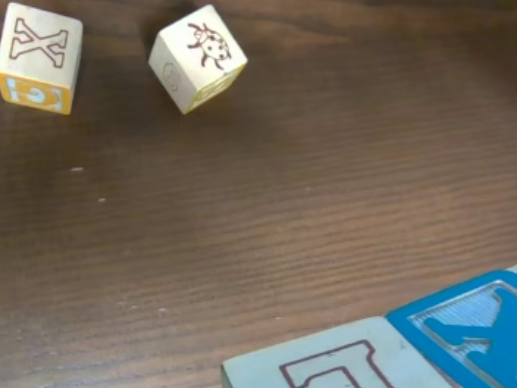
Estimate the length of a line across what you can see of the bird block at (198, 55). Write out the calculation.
True size ~ 3.8 cm
Endpoints: (160, 81), (231, 34)
Apparent size = sqrt((231 - 160)**2 + (81 - 34)**2) = 85 px
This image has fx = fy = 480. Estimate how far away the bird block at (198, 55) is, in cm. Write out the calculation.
Depth = focal length * true size / apparent size = 480 * 3.8 / 85 = 21.5 cm
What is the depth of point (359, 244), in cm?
25.3
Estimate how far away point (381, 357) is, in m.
0.079
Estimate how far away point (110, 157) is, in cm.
22.3
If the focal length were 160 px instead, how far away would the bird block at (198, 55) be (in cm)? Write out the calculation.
Depth = focal length * true size / apparent size = 160 * 3.8 / 85 = 7.2 cm
